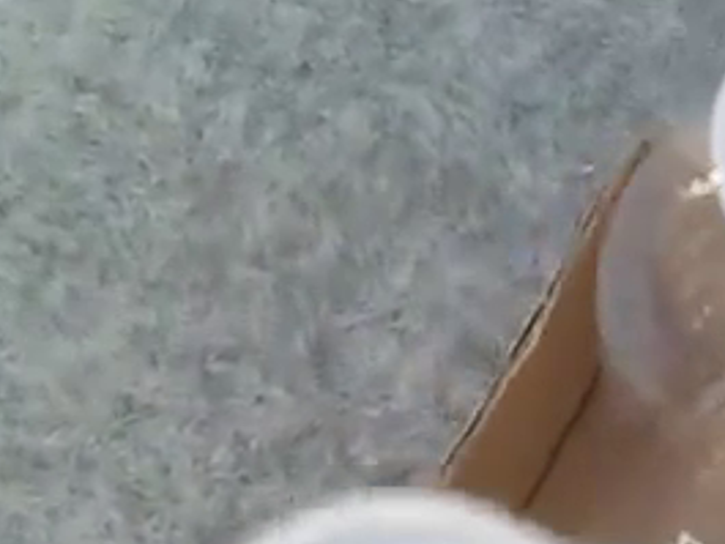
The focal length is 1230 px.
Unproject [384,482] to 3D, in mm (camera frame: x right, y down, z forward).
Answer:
(4, 36, 211)

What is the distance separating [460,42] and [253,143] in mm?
46

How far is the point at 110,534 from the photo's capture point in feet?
0.717

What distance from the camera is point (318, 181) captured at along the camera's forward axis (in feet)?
0.801

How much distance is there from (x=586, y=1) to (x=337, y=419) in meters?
0.098

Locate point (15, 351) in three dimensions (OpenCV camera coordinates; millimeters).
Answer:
(-63, 15, 239)

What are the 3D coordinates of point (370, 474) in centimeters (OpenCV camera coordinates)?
(0.1, 3.5, 21.2)

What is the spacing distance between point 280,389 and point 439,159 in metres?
0.054

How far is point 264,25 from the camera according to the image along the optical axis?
26.1cm

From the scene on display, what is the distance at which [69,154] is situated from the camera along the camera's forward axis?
25.6 centimetres

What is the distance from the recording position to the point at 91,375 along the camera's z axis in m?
0.234

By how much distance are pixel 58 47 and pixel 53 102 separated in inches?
0.50

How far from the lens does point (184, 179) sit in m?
0.250

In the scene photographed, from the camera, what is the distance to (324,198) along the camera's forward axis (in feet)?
0.796

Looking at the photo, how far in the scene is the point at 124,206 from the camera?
24.9 cm

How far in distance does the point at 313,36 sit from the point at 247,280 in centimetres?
5.4

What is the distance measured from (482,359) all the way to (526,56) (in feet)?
0.213

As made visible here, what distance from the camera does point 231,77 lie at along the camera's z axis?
0.257m
